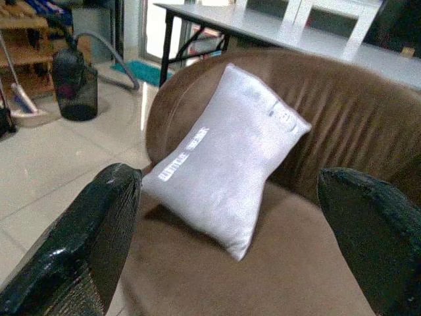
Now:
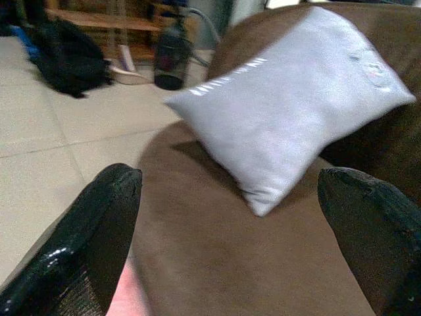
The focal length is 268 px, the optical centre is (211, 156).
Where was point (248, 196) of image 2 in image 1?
[227, 247]
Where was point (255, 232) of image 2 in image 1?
[241, 273]
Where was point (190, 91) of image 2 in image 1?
[158, 177]
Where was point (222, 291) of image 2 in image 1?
out of view
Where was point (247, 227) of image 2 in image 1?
[234, 272]
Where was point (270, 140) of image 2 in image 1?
[235, 204]
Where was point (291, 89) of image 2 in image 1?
[238, 156]
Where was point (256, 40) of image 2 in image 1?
[188, 102]
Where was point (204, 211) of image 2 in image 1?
[199, 272]
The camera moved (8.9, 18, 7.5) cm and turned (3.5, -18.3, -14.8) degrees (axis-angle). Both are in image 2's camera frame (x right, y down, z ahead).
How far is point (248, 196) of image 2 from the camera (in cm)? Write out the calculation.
In image 1: (227, 247)
Lens distortion: small
Without the rotation = (227, 247) rotated by (-3.5, 18.3, 14.8) degrees = (289, 284)
Shift in y = 284 - 196 = 88 px
Pixels from centre = 284 - 156 = 128 px
Depth = (focal length · move down - pixels from centre · move ahead) / shift = (268 · 18 - 128 · 7.5) / 88 = (4824 - 960) / 88 = 3864 / 88 = 43.9 cm
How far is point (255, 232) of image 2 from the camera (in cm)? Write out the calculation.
In image 1: (241, 273)
Lens distortion: small
Without the rotation = (241, 273) rotated by (-3.5, 18.3, 14.8) degrees = (297, 319)
Shift in y = 319 - 232 = 87 px
Pixels from centre = 319 - 156 = 163 px
Depth = (focal length · move down - pixels from centre · move ahead) / shift = (268 · 18 - 163 · 7.5) / 87 = (4824 - 1222.5) / 87 = 3601.5 / 87 = 41.4 cm
